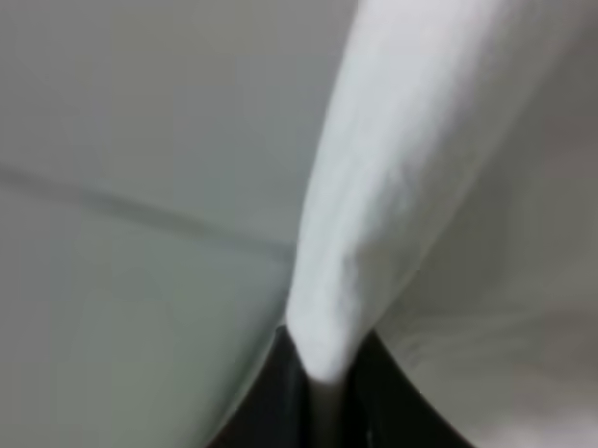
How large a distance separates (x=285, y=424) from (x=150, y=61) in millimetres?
265

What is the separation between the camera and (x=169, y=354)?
40.5 cm

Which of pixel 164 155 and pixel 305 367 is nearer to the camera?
pixel 305 367

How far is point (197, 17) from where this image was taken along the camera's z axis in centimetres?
30.7

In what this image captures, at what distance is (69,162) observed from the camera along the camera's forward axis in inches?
12.73

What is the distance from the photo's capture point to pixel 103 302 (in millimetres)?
371

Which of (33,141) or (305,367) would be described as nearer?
(305,367)

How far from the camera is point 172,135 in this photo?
32.8 centimetres

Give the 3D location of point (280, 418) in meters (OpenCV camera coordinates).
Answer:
(-0.003, 0.029, 0.086)

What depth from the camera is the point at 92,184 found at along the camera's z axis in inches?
13.07

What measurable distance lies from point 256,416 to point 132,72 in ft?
0.860

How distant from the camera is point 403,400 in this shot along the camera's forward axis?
9.1 centimetres

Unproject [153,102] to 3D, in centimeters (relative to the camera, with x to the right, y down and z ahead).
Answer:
(-7.9, -6.6, 31.9)

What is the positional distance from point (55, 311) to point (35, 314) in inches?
0.47

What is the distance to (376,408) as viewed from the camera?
8.9cm

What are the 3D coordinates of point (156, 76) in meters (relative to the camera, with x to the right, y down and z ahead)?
(-0.076, -0.079, 0.314)

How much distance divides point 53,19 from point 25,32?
0.016m

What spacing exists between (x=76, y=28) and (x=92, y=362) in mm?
214

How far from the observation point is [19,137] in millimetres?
314

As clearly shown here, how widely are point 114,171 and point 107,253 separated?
0.054m
